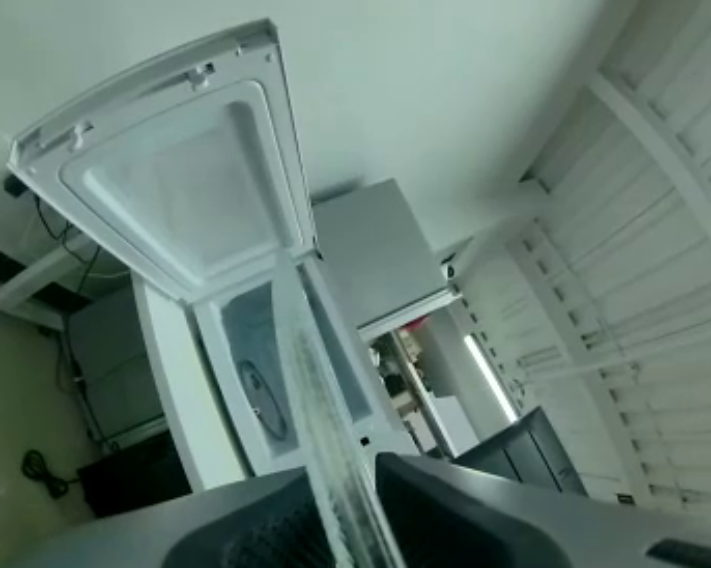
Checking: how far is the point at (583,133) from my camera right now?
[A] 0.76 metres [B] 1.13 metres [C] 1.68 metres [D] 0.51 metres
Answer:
[C]
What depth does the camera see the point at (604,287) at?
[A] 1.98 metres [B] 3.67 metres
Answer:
[A]
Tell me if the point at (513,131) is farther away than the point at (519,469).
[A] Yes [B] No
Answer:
[A]
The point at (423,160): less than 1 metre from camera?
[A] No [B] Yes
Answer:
[A]
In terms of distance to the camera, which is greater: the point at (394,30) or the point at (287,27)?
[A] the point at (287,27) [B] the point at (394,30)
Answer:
[B]
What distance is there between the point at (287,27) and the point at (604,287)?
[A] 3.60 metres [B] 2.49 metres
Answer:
[B]
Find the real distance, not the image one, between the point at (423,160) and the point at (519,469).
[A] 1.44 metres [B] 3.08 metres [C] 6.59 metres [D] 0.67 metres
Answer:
[A]
